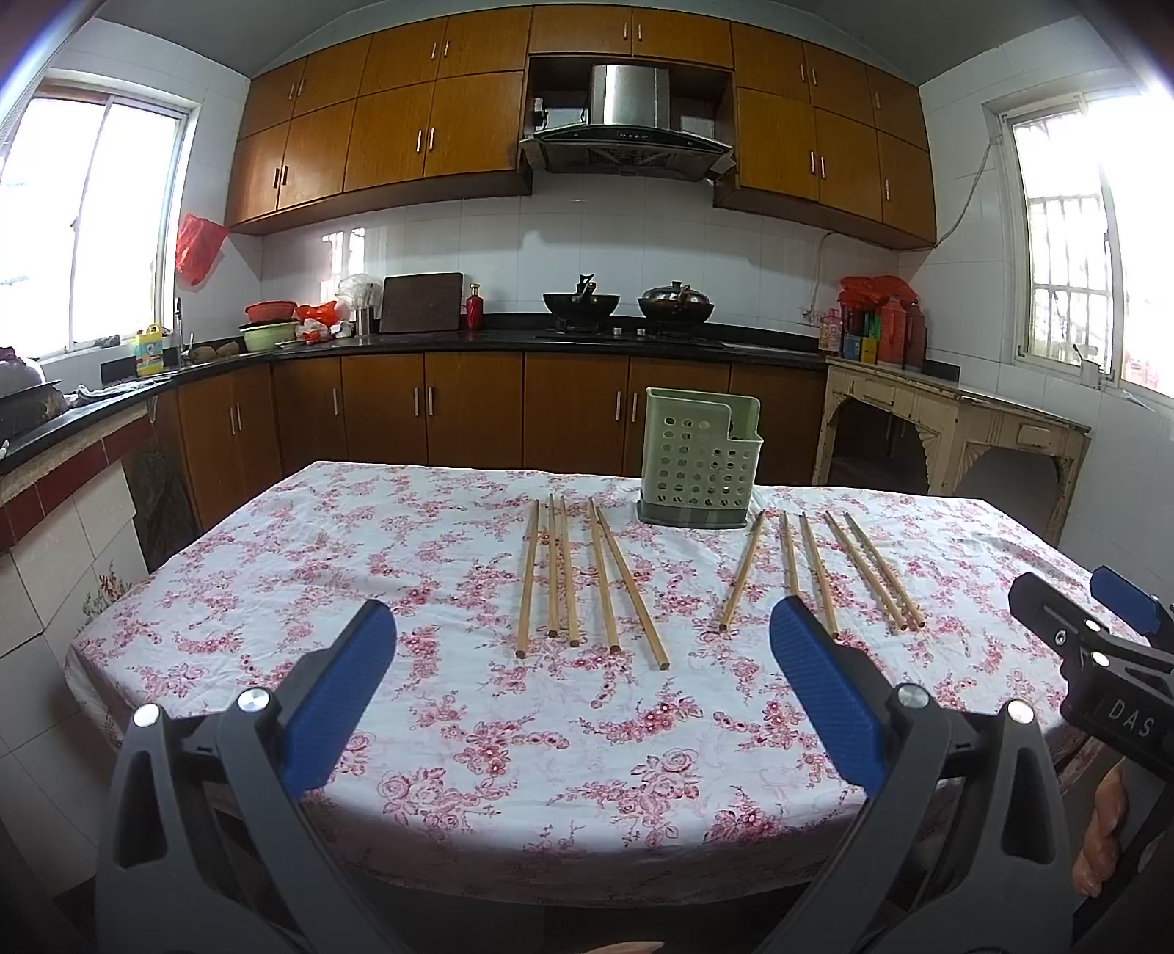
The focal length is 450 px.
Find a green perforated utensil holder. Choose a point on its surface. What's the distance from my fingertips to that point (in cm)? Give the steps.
Where the fingertips would meet: at (584, 596), depth ≈ 13.1 cm
Green perforated utensil holder: at (703, 442), depth ≈ 46.2 cm
Ahead = object depth − fingertip depth = 46.2 − 13.1 = 33.1 cm
Right of the fingertips ≈ 12.4 cm
Down from the fingertips ≈ -7.4 cm
Total distance = √(ahead² + right² + down²) = √(33.1² + 12.4² + (-7.4)²) = 36.1 cm
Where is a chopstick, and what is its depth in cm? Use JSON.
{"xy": [886, 571], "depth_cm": 39.3}
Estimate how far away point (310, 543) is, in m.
0.401
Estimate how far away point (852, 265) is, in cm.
189.1
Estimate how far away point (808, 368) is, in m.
1.543
